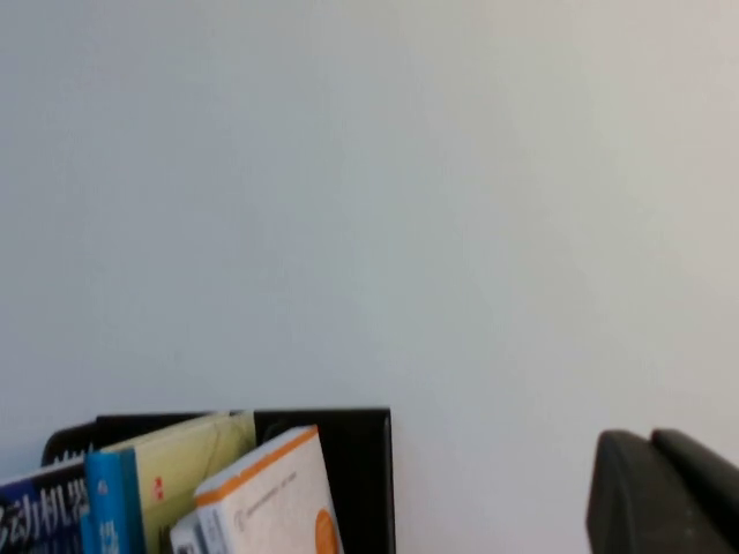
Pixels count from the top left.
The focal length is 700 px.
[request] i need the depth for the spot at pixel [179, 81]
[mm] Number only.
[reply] 601
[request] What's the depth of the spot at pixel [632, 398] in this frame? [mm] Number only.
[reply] 526
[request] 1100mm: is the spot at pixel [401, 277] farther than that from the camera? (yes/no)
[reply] No
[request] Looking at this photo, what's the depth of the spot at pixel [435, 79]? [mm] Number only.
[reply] 568
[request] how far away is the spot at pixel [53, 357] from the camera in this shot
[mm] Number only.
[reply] 595
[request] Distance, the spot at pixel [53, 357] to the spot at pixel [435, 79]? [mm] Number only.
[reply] 393
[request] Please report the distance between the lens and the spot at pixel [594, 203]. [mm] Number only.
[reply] 541
